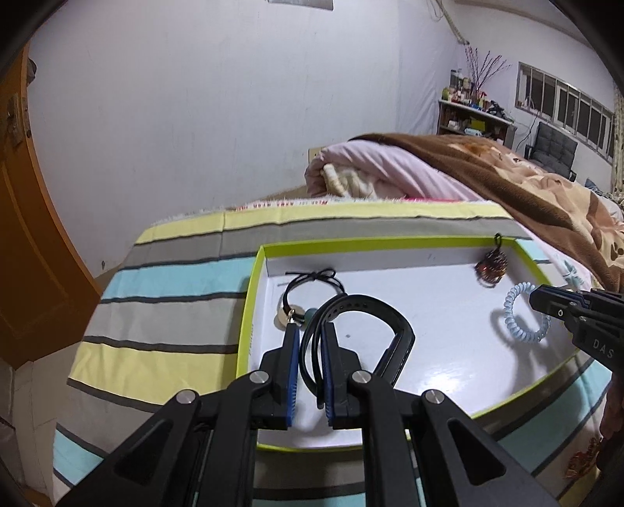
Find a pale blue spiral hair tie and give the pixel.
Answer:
[521, 312]

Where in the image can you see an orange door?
(23, 234)

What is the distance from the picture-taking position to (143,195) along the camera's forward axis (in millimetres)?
846

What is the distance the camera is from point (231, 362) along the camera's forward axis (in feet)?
0.502

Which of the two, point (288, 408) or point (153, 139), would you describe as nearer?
point (288, 408)

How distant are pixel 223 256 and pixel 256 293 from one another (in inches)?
3.66

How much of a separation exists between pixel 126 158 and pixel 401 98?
1756 millimetres

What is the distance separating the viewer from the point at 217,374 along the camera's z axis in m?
0.146

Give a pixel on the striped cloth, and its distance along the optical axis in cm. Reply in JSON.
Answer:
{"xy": [168, 312], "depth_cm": 18.4}

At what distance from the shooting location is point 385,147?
509mm

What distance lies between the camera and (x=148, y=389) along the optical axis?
130mm

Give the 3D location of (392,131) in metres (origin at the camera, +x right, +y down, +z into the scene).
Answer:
(0.618, -1.006, 1.486)

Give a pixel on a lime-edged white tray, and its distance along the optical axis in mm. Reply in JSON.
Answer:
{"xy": [250, 332], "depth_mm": 139}

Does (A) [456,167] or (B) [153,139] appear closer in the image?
(A) [456,167]

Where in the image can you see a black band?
(374, 312)

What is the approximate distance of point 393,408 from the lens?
60mm

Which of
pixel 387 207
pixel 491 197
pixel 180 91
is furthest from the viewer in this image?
pixel 180 91

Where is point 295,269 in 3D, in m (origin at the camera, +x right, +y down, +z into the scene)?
(-0.012, 0.001, 0.207)

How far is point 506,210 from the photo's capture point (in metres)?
0.409

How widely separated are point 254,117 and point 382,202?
0.957 meters

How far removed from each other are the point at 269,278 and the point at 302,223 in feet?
0.311

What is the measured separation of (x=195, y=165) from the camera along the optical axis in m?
0.927
